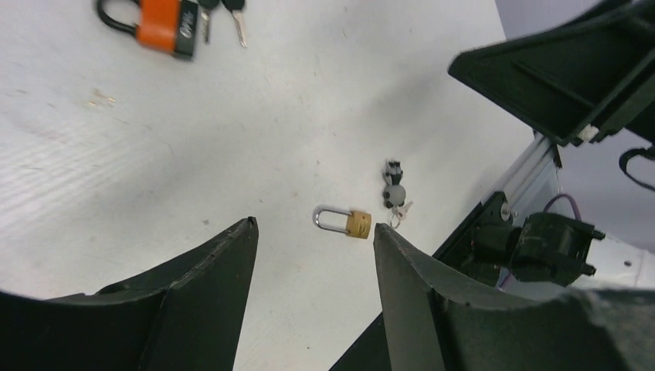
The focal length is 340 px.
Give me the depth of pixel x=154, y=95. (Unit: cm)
Roughly 27.6 cm from the viewpoint.
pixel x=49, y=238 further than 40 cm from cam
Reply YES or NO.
NO
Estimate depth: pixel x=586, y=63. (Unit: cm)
I'd say 17.6 cm.
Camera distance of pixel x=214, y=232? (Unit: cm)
30.7 cm from the camera.
